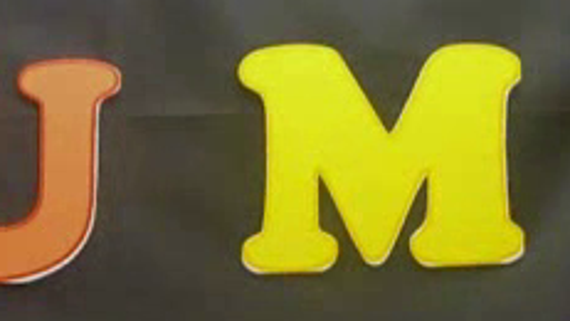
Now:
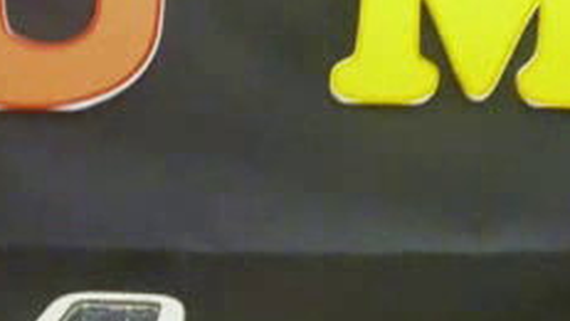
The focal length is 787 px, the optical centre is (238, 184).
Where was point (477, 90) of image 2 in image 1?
[374, 255]
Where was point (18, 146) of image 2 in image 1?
out of view
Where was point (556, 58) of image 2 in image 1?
[445, 222]
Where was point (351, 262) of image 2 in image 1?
out of view
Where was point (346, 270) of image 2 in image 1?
out of view
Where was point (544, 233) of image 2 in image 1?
out of view
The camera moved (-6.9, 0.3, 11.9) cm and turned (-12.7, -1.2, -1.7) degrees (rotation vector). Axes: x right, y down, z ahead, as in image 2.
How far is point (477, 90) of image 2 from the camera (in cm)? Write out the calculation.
In image 1: (374, 255)
Lens distortion: too large to triangulate
Estimated depth ≈ 78.3 cm
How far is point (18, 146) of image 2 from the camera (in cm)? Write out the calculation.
In image 1: out of view, so can't triangulate
Estimated depth ≈ 76.5 cm
